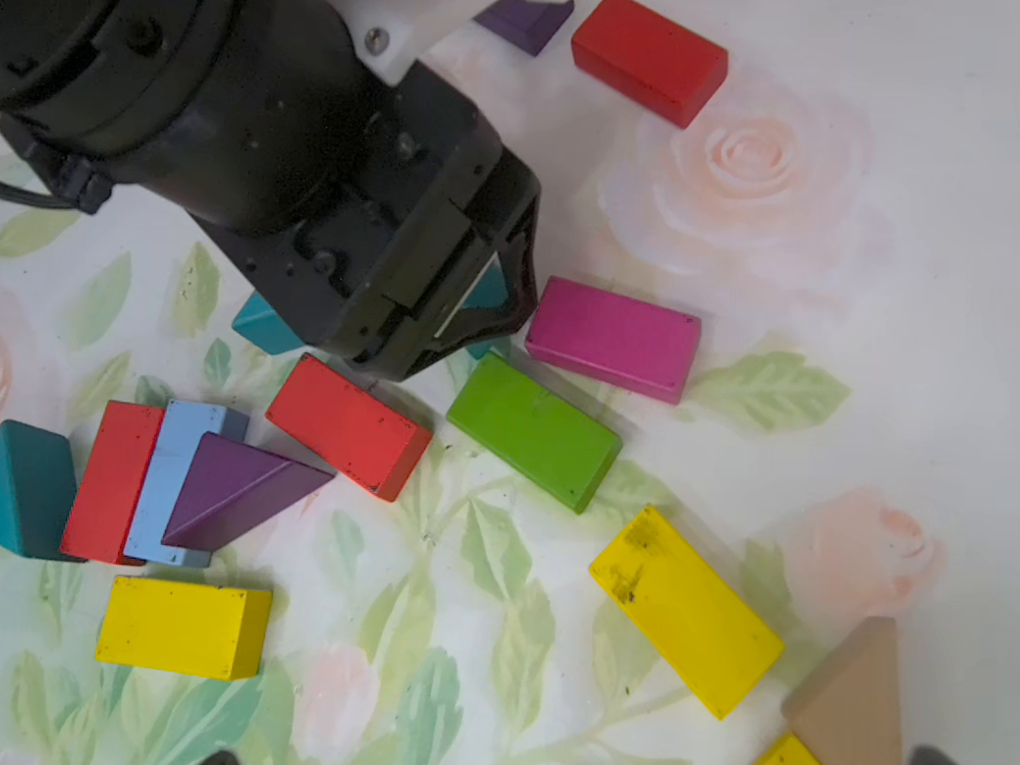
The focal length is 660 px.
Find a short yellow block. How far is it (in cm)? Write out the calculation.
Position in the image: (182, 628)
Edges: (105, 616), (265, 638)
Apparent span = √((265 − 105)² + (638 − 616)²) = 162 px
Real span ≈ 6.2 cm
Distance from the camera = focal length × real span / apparent span = 660 × 6.2 / 162 = 25.3 cm
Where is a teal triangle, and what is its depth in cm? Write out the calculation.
Position in the image: (17, 489)
Edges: (12, 552), (67, 438)
Apparent span = √((67 − 12)² + (552 − 438)²) = 127 px
Real span ≈ 5.2 cm
Distance from the camera = focal length × real span / apparent span = 660 × 5.2 / 127 = 27.0 cm
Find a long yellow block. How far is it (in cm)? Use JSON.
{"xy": [687, 607], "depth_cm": 21.0}
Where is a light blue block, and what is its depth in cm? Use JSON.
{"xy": [177, 479], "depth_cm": 25.7}
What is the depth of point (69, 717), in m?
0.26
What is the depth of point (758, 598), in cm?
22.0
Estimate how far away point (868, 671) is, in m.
0.18
